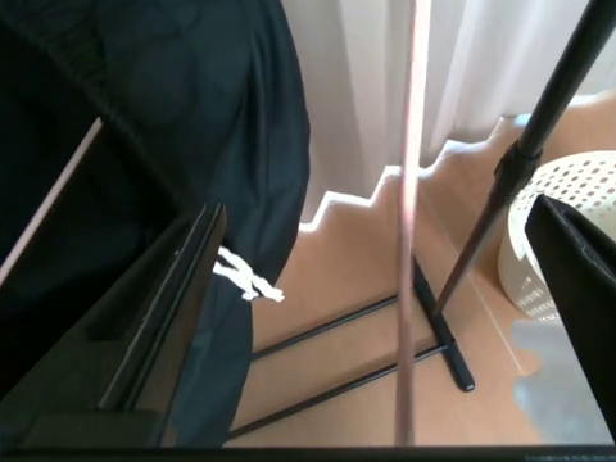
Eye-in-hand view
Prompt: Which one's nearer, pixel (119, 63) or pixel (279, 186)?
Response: pixel (119, 63)

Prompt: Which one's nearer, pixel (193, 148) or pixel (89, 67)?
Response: pixel (89, 67)

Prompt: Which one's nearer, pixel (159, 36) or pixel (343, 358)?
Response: pixel (159, 36)

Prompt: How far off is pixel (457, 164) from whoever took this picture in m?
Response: 1.290 meters

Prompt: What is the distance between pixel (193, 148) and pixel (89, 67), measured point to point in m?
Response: 0.087 meters

